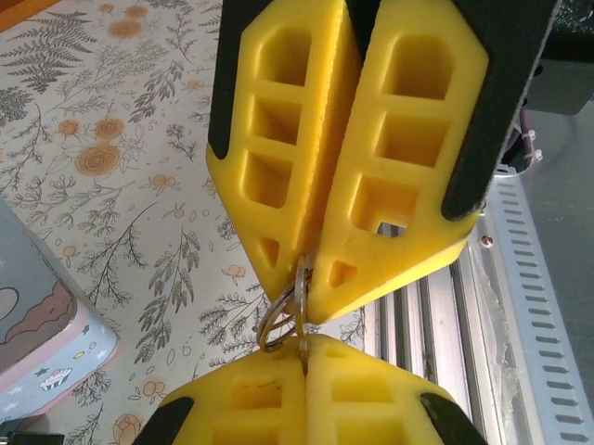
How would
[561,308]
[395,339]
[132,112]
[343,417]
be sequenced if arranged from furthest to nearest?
[132,112], [561,308], [395,339], [343,417]

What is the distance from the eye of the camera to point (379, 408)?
60 mm

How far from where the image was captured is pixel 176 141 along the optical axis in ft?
1.17

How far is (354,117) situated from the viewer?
0.209ft

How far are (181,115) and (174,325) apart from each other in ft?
0.73

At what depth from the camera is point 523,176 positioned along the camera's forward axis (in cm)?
37.1

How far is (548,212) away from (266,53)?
371 mm

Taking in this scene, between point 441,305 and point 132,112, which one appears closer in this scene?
point 441,305

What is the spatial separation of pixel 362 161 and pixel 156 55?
0.45 meters

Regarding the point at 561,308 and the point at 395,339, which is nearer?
the point at 395,339

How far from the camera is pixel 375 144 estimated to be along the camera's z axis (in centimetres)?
6.2

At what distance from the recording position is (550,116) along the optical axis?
425mm

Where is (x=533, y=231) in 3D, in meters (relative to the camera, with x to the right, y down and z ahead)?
(0.217, 0.008, 0.334)

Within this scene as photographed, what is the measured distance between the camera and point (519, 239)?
328 millimetres

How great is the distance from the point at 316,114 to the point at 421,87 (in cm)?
2.0

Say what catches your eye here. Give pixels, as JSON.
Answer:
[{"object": "key ring", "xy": [281, 321]}]

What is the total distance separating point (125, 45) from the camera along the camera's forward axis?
0.43 m

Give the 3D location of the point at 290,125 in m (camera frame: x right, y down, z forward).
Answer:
(-0.002, -0.021, 0.076)
